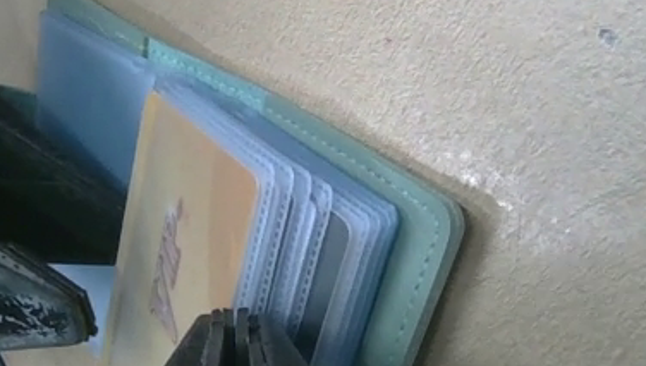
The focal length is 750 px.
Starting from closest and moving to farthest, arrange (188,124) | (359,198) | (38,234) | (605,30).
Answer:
(605,30)
(359,198)
(188,124)
(38,234)

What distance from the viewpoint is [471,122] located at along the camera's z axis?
13.6 centimetres

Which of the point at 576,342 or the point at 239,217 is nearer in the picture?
the point at 576,342

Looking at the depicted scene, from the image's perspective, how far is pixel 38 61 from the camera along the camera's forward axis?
0.231m

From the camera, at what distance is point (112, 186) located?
20.4cm

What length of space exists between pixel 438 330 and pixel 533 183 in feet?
0.115

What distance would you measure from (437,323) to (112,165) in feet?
0.346

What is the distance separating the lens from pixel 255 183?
147mm

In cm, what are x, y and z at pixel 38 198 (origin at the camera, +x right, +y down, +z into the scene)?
(-7.9, 0.4, 19.9)

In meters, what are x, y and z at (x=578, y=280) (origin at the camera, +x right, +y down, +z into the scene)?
(0.041, 0.016, 0.126)

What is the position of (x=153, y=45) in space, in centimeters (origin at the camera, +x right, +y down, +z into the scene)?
(-4.5, -3.7, 19.5)

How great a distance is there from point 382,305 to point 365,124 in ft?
0.118

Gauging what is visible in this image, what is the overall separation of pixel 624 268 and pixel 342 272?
0.159 feet

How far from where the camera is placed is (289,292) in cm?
14.8

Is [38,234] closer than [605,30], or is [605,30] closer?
[605,30]

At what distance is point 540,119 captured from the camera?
12.8cm

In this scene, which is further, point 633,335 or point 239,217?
point 239,217

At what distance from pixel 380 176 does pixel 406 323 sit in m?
0.028

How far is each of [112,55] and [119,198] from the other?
0.039 m

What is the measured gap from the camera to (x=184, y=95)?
0.557 feet

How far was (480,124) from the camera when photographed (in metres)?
0.135

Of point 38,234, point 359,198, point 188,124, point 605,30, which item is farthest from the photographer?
point 38,234

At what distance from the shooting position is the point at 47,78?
22.9 centimetres
